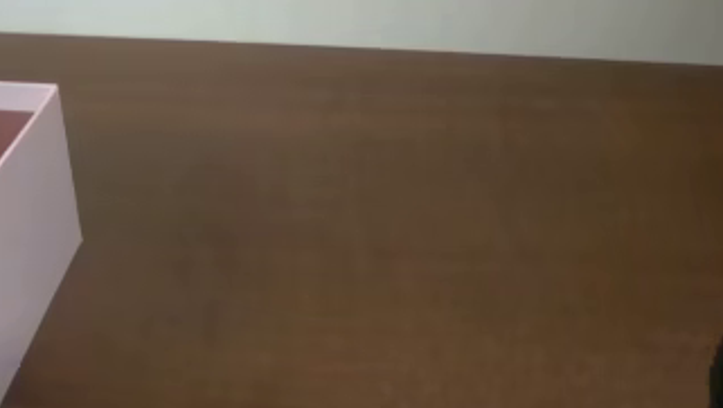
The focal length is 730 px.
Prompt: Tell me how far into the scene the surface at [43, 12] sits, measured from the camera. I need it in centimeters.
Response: Looks like 59.6 centimeters.

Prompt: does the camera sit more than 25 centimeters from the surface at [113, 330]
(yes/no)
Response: yes

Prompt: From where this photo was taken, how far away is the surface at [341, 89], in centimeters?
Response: The surface at [341, 89] sits about 55.6 centimeters away.

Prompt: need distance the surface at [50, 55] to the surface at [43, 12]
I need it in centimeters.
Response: My estimate is 5.3 centimeters.

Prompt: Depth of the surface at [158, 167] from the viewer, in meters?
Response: I'd estimate 0.450 meters.

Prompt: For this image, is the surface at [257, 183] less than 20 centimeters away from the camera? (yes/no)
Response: no

